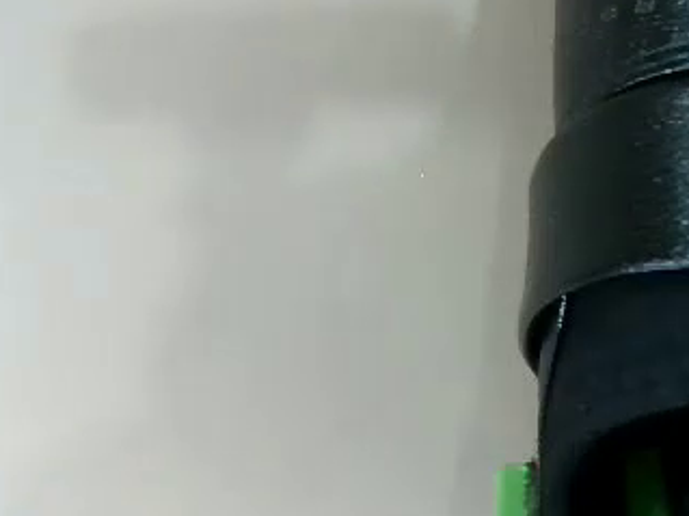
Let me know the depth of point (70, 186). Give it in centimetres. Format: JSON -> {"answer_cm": 16.4}
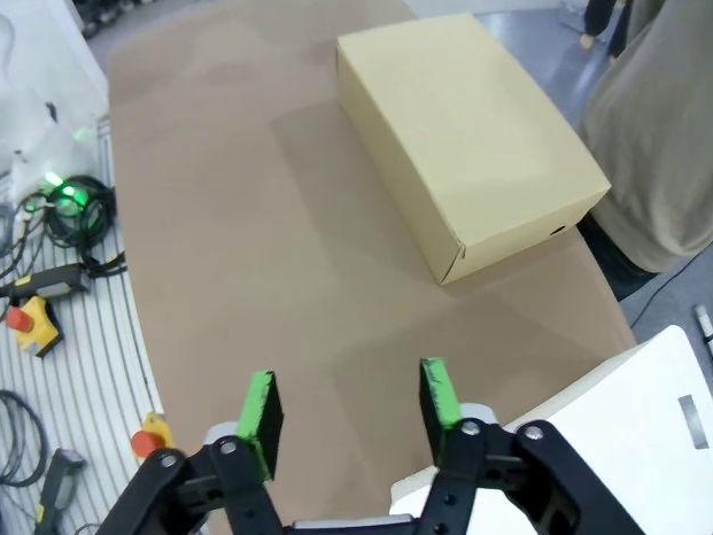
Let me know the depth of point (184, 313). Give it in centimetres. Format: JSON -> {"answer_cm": 48.6}
